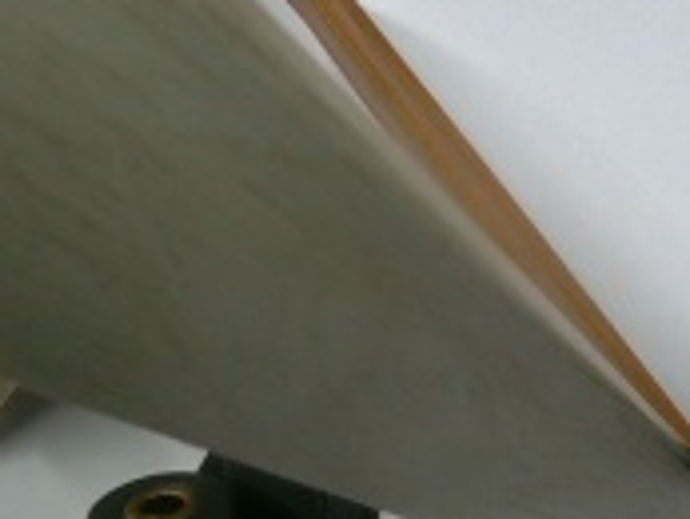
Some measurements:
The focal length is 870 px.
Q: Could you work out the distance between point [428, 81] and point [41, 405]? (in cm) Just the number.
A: 15.6
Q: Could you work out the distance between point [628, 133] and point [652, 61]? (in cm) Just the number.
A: 3.4
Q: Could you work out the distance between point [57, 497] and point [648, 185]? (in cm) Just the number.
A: 18.1
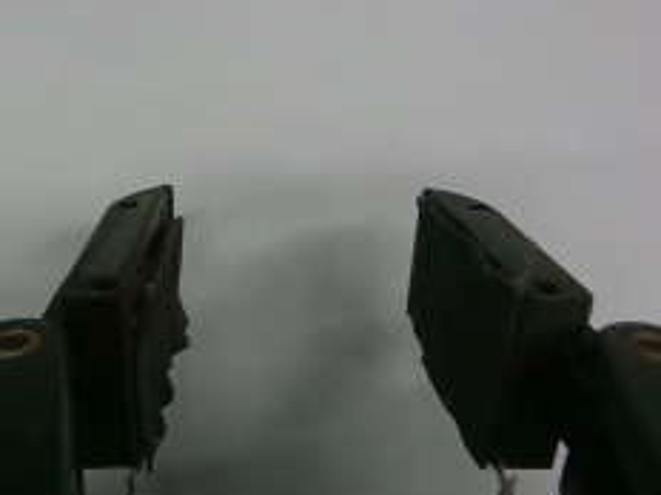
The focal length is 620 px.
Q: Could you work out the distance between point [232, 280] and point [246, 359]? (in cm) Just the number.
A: 1.8
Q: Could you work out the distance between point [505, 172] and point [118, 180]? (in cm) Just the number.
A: 9.4
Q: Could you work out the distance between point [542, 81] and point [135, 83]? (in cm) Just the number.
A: 10.6
